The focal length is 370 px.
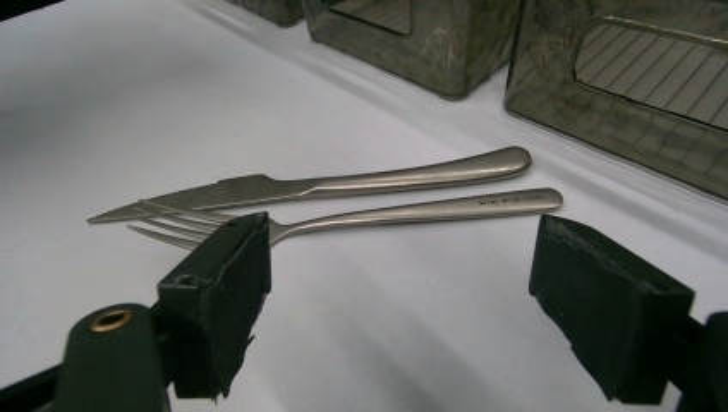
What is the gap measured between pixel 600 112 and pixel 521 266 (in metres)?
0.087

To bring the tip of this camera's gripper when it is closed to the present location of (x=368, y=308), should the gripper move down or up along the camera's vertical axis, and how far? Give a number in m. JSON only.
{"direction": "down", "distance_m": 0.034}

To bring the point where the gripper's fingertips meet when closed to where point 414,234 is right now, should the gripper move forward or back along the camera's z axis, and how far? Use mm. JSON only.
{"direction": "forward", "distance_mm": 55}

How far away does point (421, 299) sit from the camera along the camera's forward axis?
5.78 inches

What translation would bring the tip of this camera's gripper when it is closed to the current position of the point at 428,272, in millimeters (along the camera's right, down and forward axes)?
(18, 21, 42)

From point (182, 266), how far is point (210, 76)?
26.0 centimetres

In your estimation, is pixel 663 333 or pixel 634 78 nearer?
pixel 663 333

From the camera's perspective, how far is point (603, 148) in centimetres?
18.4

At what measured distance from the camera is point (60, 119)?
0.276 meters

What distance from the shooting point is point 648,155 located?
170mm

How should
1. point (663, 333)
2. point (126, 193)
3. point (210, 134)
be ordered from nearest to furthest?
1. point (663, 333)
2. point (126, 193)
3. point (210, 134)

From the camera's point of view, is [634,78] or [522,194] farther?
[634,78]

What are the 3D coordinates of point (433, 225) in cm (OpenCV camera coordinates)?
(3.2, 0.9, 16.9)

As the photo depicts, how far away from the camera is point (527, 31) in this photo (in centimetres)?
17.7

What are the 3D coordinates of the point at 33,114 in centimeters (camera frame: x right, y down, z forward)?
(-25.4, -7.1, 28.6)

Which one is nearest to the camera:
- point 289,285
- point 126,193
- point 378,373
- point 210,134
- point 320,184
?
point 378,373

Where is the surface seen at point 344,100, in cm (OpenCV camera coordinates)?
(-1.2, -6.8, 24.1)

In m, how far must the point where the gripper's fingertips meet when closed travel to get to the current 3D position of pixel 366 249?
0.055

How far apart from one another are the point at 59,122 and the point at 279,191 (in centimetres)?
20.7

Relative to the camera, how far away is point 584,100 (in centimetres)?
17.6

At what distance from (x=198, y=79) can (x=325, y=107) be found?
0.390 feet

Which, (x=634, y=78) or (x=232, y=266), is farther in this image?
(x=634, y=78)

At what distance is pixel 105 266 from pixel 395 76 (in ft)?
0.657

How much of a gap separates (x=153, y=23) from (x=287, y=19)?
0.160 meters

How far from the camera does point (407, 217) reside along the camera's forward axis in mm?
172

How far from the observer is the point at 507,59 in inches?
9.35

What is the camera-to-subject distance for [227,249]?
74 millimetres
